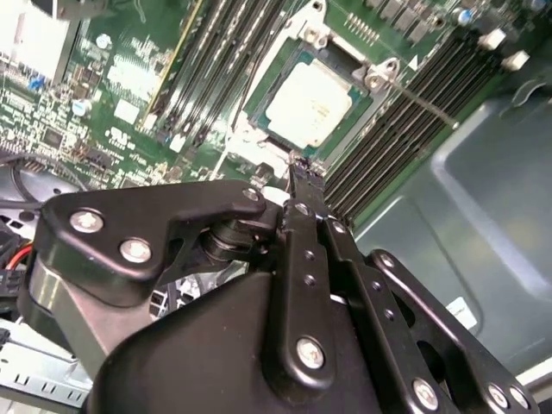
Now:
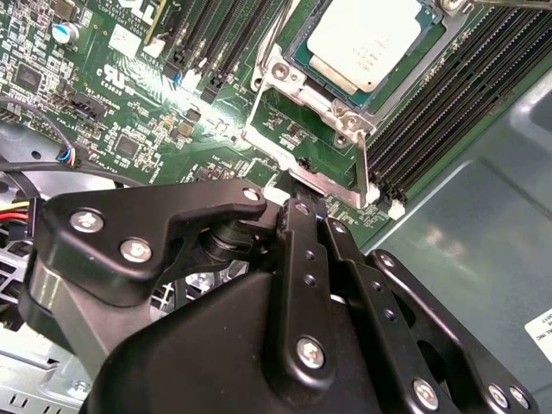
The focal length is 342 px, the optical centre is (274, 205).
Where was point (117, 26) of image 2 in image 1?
[121, 100]
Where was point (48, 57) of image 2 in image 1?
[68, 123]
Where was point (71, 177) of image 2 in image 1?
hidden
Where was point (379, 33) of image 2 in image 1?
[320, 105]
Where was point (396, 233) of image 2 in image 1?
hidden
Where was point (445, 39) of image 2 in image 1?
[373, 107]
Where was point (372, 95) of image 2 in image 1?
[320, 148]
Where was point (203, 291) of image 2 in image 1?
[196, 297]
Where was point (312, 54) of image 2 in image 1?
[270, 120]
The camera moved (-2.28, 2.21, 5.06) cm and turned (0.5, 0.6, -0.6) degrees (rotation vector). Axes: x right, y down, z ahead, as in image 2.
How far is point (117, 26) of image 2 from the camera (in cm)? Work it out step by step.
Match in image 1: (121, 100)
Lens distortion: small
Corrected for the turn = (121, 100) rotated by (-0.5, -0.6, 0.6) degrees = (118, 101)
Shift in y = 101 - 26 = 75 px
Pixels from centre = 101 - 205 = -104 px
Depth = (focal length · move down - pixels from centre · move ahead) / shift = (342 · 2.21 - (-104) · 5.06) / 75 = (755.82 - (-526.24)) / 75 = 1282.06 / 75 = 17.1 cm
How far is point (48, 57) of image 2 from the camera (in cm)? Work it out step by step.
Match in image 1: (68, 123)
Lens distortion: small
Corrected for the turn = (68, 123) rotated by (-0.5, -0.6, 0.6) degrees = (64, 123)
Shift in y = 123 - 57 = 66 px
Pixels from centre = 123 - 205 = -82 px
Depth = (focal length · move down - pixels from centre · move ahead) / shift = (342 · 2.21 - (-82) · 5.06) / 66 = (755.82 - (-414.92)) / 66 = 1170.74 / 66 = 17.7 cm
